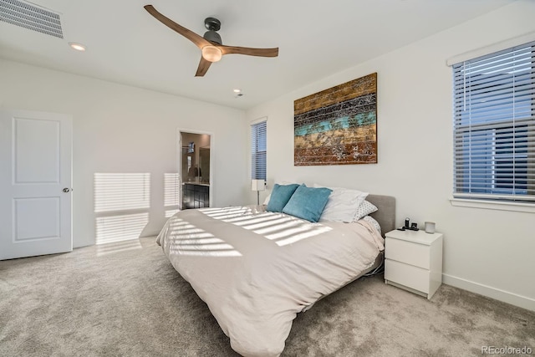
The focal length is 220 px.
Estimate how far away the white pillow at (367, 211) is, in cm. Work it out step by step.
Edges: (353, 220), (377, 208)
True span ~ 32.9 cm
Apparent span = sqrt((377 - 353)**2 + (220 - 208)**2) = 27 px
Depth = focal length * true span / apparent span = 220 * 32.9 / 27 = 268.1 cm
